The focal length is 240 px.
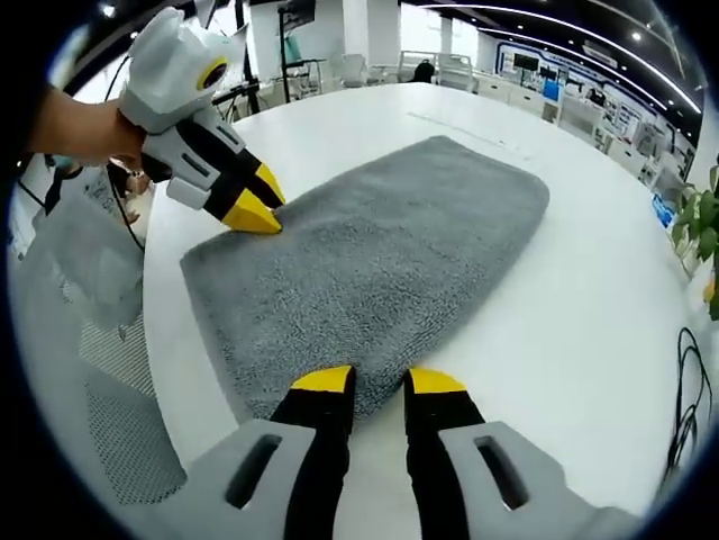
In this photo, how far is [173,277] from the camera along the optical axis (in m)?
0.181

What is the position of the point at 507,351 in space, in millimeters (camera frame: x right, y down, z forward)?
(89, 59, 132)

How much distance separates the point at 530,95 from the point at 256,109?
2.516 metres

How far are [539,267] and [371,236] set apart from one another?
0.153 m

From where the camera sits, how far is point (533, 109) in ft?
5.386

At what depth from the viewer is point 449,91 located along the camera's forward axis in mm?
780

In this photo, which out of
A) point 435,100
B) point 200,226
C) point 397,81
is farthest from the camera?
point 397,81

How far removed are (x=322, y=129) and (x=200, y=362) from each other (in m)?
0.434

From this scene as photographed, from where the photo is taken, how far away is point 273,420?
0.062 m

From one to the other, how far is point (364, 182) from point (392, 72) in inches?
136.52

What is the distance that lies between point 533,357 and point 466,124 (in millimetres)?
495

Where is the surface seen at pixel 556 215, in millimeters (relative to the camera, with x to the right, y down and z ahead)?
(227, -59, 226)

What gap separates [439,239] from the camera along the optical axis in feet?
0.569

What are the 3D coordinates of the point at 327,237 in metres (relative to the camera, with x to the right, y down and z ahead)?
(-0.034, -0.019, 0.176)

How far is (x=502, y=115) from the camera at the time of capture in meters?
0.553

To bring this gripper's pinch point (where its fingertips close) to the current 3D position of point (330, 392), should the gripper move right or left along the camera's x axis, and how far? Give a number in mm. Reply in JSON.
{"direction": "left", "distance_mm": 28}

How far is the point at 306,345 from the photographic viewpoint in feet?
0.406

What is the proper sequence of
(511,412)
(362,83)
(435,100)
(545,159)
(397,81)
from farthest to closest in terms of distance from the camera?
(362,83) → (397,81) → (435,100) → (545,159) → (511,412)

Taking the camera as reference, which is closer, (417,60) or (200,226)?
(200,226)

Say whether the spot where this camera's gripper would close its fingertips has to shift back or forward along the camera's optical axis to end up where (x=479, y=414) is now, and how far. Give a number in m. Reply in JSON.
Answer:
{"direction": "back", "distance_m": 0.063}

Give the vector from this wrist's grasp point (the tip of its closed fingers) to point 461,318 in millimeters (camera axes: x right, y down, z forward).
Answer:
(46, -20, 15)

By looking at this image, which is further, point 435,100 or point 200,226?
point 435,100

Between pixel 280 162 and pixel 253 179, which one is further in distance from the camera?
pixel 280 162

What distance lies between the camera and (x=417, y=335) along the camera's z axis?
12.8 centimetres

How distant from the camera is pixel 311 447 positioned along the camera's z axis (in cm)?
5.1

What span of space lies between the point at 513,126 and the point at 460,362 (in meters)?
0.634

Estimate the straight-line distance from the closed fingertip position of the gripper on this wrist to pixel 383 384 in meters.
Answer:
0.020
